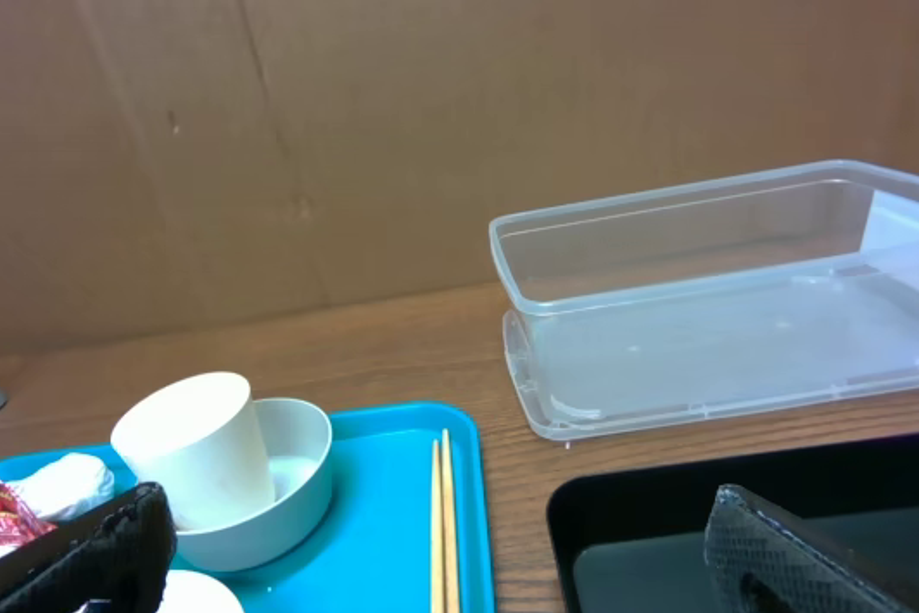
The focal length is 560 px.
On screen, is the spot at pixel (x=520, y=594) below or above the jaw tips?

below

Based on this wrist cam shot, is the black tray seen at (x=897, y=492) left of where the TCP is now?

no

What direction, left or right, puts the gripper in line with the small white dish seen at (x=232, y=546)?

left

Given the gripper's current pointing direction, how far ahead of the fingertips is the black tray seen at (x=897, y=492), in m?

0.15 meters

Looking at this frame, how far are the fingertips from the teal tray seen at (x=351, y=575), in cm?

25 centimeters

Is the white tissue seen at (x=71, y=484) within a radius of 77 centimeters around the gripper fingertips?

yes

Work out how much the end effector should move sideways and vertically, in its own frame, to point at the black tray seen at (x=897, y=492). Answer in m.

0.23 meters to the right, 0.13 meters down

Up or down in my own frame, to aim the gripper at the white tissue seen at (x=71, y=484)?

down

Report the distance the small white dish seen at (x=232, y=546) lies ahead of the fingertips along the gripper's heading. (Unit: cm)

15 centimeters

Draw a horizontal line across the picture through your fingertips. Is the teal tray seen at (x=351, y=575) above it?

no

